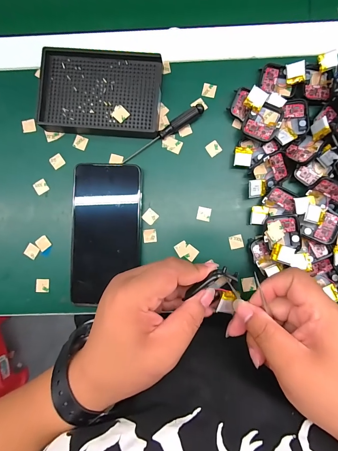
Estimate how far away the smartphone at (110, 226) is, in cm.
30.1
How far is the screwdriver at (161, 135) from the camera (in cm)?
30.6
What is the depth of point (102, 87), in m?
0.295
